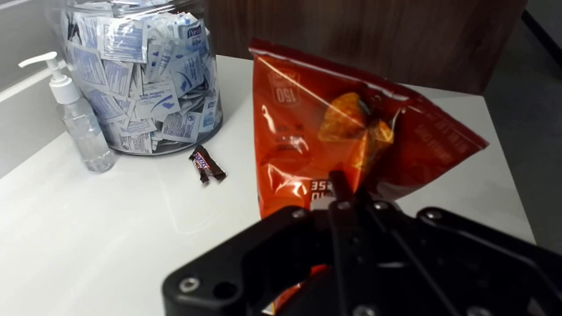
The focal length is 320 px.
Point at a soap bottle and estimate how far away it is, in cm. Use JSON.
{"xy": [88, 127], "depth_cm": 45.8}
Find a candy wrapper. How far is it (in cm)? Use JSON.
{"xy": [206, 165], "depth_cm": 49.0}
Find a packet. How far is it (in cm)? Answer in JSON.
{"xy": [281, 131], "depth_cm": 17.1}
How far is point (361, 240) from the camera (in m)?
0.098
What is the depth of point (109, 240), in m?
0.407
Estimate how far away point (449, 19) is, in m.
0.648
